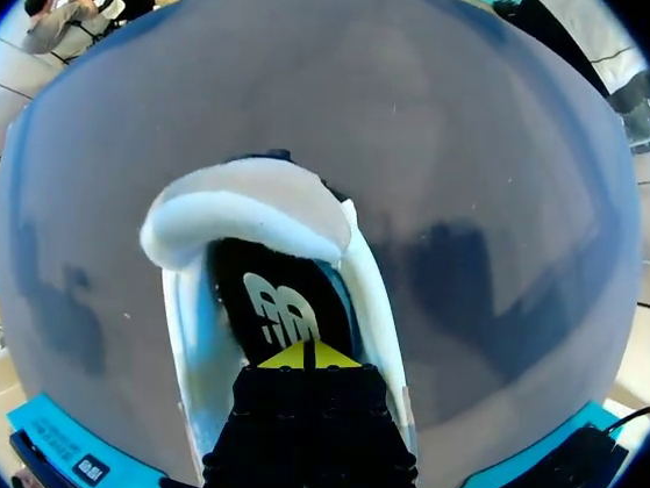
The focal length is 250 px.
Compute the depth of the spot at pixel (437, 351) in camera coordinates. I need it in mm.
165
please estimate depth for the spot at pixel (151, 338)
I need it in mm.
161
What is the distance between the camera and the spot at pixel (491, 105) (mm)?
165
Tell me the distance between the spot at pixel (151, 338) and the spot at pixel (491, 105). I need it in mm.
373
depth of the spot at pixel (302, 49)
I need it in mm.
161
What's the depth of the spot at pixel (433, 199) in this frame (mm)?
164
